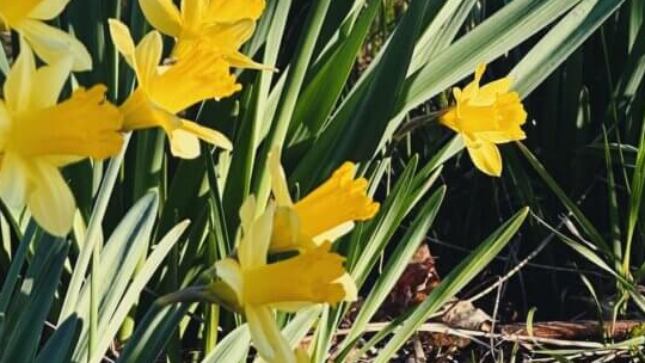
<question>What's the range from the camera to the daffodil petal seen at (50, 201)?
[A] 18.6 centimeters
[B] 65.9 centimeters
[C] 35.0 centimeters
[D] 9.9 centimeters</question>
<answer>B</answer>
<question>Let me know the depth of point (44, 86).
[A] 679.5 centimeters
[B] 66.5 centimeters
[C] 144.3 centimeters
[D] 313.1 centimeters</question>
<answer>B</answer>
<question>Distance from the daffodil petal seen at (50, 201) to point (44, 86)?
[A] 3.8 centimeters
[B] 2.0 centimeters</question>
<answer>A</answer>
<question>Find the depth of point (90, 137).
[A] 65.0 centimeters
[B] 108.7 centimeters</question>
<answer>A</answer>
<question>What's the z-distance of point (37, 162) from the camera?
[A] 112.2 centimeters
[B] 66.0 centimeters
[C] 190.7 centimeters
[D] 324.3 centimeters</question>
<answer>B</answer>
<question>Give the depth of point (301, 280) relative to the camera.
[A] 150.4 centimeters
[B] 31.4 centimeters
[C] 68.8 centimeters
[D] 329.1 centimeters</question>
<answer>C</answer>
